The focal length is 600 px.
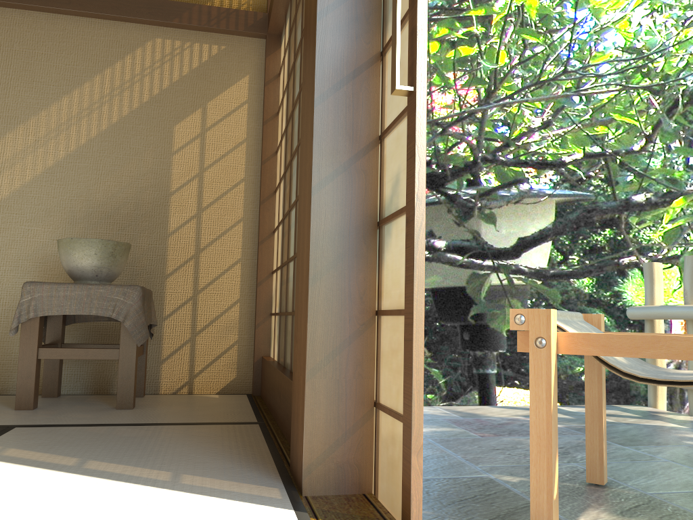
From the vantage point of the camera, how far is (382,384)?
5.28 feet

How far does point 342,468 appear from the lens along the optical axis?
1590 mm

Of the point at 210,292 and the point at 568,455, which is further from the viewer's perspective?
the point at 210,292

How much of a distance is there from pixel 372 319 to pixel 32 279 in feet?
8.42

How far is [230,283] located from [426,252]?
16.1 feet

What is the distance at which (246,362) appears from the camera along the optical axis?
11.9 feet

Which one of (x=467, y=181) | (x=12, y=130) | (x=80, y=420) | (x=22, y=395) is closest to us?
(x=80, y=420)

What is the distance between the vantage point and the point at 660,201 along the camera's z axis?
6.69 metres

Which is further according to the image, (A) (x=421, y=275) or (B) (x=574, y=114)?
(B) (x=574, y=114)

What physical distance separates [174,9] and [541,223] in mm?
5300

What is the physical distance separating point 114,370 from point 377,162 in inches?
96.6

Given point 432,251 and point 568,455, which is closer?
point 568,455

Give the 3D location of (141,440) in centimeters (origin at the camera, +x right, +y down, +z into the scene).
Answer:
(-74, 65, 216)

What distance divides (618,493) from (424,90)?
152cm

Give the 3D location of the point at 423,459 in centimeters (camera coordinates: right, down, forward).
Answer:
(32, 81, 245)

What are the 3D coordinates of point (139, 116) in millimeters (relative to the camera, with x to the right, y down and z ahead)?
(-1249, -864, 3625)

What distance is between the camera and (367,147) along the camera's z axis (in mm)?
1686

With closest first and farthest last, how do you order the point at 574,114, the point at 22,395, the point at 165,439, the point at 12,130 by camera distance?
the point at 165,439
the point at 22,395
the point at 12,130
the point at 574,114

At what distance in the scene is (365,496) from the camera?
1.57 meters

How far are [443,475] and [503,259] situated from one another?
5816 millimetres

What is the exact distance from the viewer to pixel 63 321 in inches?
128

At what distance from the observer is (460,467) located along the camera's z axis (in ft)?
7.63

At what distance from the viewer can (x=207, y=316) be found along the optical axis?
3.60 metres
